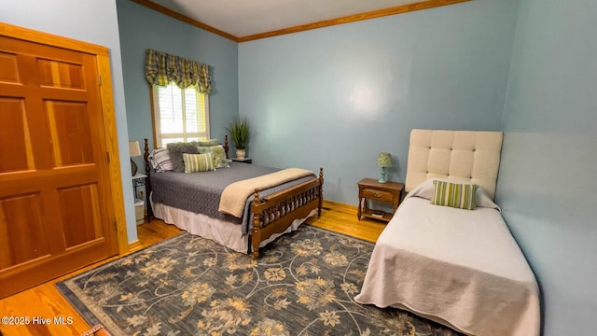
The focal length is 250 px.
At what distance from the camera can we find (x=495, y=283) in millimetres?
1491

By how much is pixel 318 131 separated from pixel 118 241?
305 cm

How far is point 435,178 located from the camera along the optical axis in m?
3.02

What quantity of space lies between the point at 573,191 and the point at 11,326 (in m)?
3.38

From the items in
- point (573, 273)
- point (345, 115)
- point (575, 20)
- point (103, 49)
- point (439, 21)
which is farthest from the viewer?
point (345, 115)

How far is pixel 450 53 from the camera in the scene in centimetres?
314

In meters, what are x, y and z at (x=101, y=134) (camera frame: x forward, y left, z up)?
(2.32, 1.82, 0.30)

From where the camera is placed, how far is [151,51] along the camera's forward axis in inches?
133

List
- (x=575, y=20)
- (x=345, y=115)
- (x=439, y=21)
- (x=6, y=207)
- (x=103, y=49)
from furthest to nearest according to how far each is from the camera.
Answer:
1. (x=345, y=115)
2. (x=439, y=21)
3. (x=103, y=49)
4. (x=6, y=207)
5. (x=575, y=20)

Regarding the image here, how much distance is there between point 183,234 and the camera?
3.06 m

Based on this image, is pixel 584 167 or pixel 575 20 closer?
pixel 584 167

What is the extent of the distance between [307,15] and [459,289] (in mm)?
3785

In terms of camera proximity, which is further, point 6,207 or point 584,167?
point 6,207

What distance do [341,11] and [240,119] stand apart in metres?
2.62

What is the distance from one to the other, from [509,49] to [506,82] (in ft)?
1.20

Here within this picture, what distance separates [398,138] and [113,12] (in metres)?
3.52

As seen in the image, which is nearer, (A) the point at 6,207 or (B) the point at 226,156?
(A) the point at 6,207

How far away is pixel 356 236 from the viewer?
3129mm

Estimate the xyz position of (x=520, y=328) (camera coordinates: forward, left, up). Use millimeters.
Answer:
(1446, -1277, -918)

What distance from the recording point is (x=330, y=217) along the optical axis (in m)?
3.73

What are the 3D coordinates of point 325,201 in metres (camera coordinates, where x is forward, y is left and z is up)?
(4.35, -0.46, -0.57)

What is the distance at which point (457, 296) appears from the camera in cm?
162

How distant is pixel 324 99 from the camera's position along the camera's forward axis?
13.4 ft
